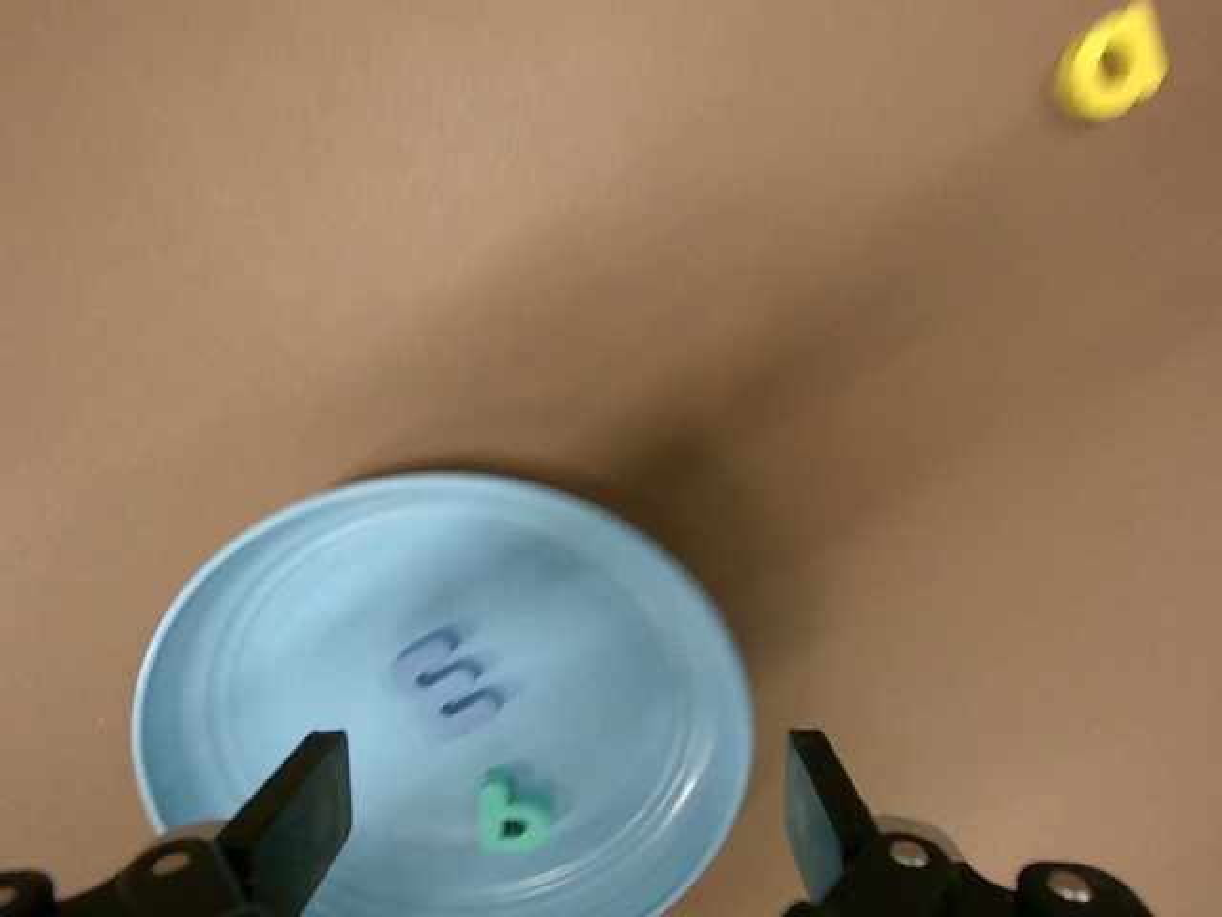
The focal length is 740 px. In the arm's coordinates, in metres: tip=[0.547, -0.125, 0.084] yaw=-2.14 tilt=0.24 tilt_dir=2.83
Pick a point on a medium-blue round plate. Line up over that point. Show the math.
Medium-blue round plate: pixel (230, 633)
Where the gripper would land: (568, 577)
Offset right in the picture ≈ -0.109 m
Offset up in the picture ≈ -0.012 m
Picture right, in the arm's axes = (cos(yaw), sin(yaw)) = (cos(-2.14), sin(-2.14)) = (-0.539, -0.842)
Picture up, in the arm's axes = (-sin(yaw), cos(yaw)) = (0.842, -0.539)
Move = offset right × picture right + offset up × picture up = -0.109 × (-0.539, -0.842) + (-0.012) × (0.842, -0.539) = (0.049, 0.098) m
New position = tip + move = (0.547, -0.125) + (0.049, 0.098) = (0.596, -0.027) m
Length of the move = √(0.049² + 0.098²) = 0.110 m
Lined up to begin with (within 0.02 m)? 0.110 ≥ 0.02, so no
